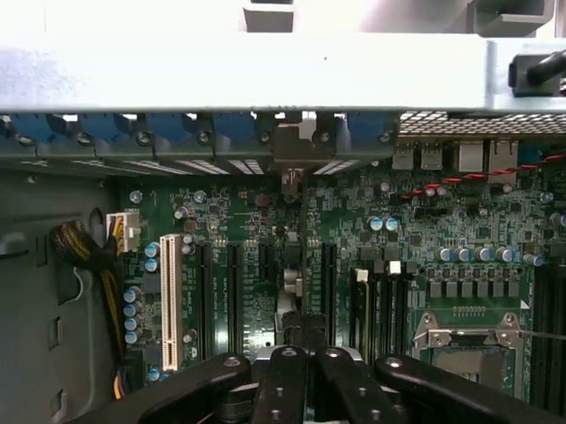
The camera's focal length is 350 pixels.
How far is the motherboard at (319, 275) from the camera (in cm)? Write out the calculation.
True size: about 27.2 cm
Edges: (125, 267), (532, 284)
Apparent size = sqrt((532 - 125)^2 + (284 - 267)^2) = 407 px
Distance = focal length * true size / apparent size = 350 * 27.2 / 407 = 23.4 cm
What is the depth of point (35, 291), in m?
0.158
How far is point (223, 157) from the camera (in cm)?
12.5
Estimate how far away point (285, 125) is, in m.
0.116
